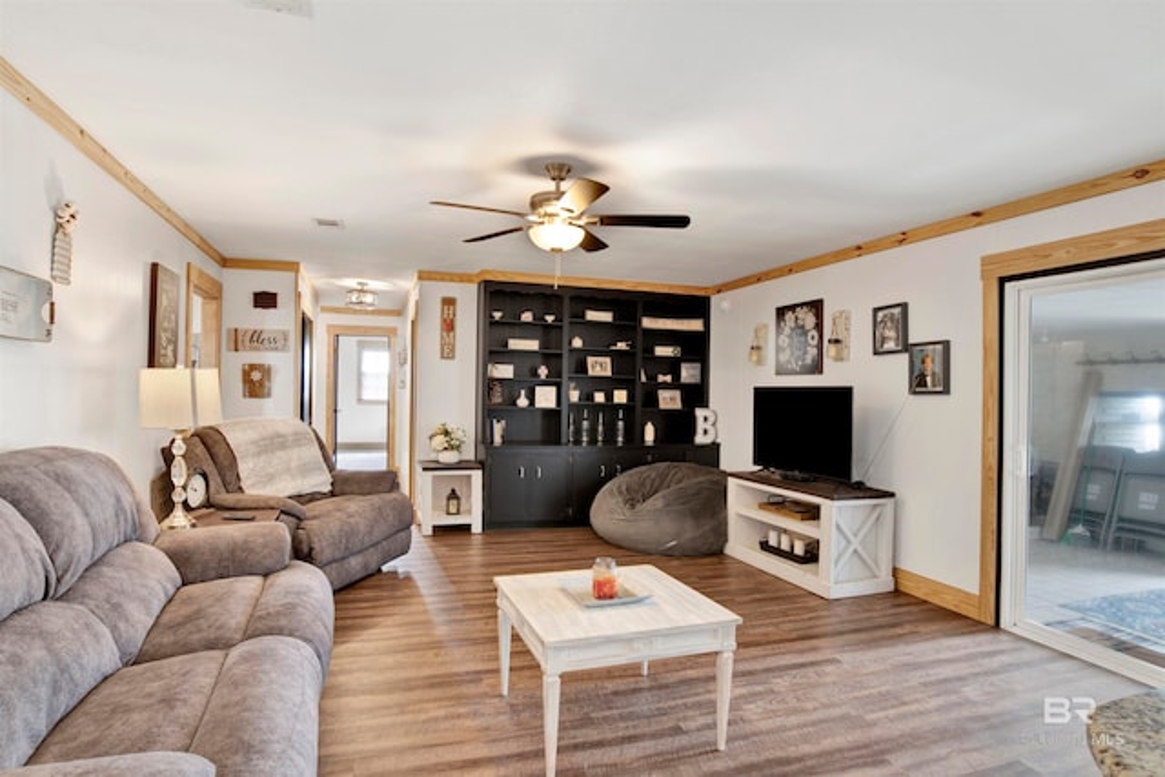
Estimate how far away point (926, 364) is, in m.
4.129
